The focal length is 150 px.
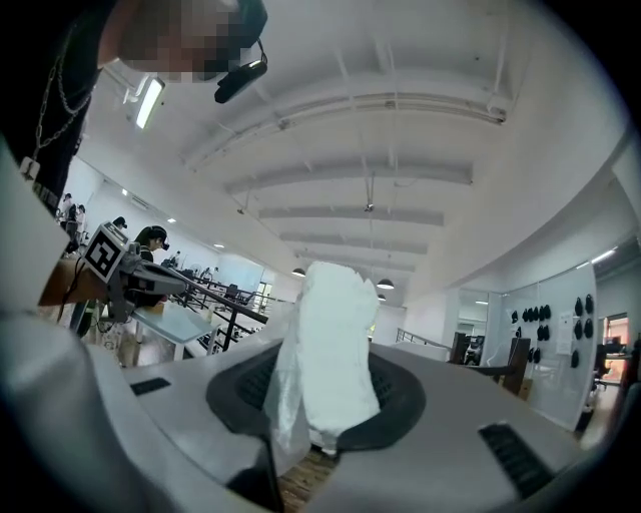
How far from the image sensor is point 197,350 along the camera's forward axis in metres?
1.586

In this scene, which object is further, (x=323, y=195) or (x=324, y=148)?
(x=323, y=195)

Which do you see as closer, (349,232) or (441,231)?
(441,231)

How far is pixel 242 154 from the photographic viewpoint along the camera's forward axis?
2.457 m

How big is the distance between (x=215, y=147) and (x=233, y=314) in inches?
116.10

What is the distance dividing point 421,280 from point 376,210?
2824 mm

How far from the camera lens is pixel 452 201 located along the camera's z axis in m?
2.351

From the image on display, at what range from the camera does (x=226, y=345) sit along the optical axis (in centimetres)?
147.8

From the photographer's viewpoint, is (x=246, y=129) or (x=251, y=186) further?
(x=251, y=186)

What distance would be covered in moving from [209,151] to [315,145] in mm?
2133

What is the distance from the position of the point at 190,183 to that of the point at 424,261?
733.5 centimetres

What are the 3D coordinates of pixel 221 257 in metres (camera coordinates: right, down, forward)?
(-5.001, -0.101, 6.749)

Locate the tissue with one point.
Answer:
(336, 322)

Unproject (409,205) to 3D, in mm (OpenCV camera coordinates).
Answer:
(1906, -1163, 2939)

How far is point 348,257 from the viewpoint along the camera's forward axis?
20.457ft

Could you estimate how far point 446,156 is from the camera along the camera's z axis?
63.10 inches

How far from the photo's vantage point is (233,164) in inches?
107.87

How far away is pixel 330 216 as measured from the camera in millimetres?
3897
